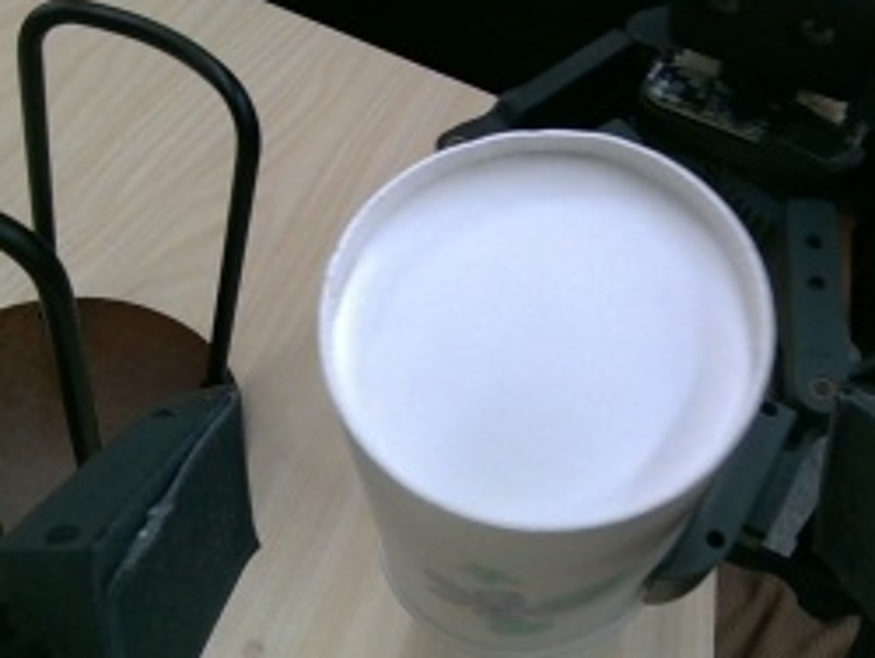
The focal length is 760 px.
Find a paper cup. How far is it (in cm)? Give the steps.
Position in the image: (547, 330)
Edge pixels: (351, 448), (772, 316)
Size in the image = √((772 - 351)² + (448 - 316)²) = 441 px
Real size ≈ 5.0 cm
Distance = focal length · real size / size in the image = 760 · 5.0 / 441 = 8.6 cm
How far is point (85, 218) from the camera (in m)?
0.32
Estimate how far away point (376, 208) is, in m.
0.10
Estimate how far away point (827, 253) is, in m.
0.15
